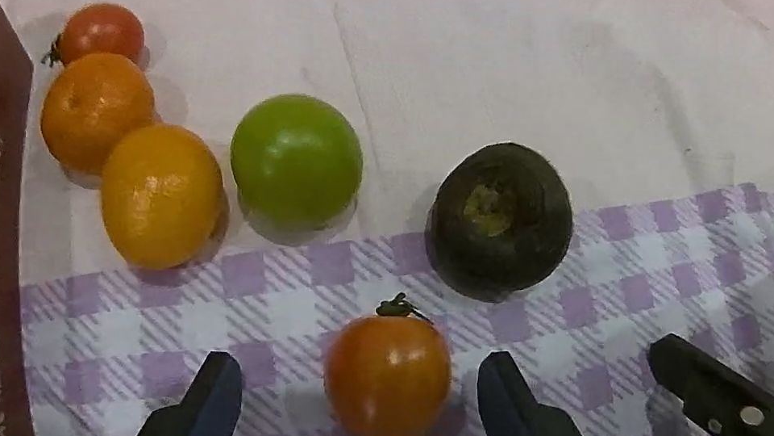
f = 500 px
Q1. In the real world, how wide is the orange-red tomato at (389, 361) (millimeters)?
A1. 31mm.

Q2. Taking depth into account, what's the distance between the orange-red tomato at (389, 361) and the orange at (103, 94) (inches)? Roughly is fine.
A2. 4in.

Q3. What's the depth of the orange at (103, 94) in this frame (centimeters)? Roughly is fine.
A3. 13cm.

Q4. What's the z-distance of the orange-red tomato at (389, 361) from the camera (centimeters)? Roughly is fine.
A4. 11cm.

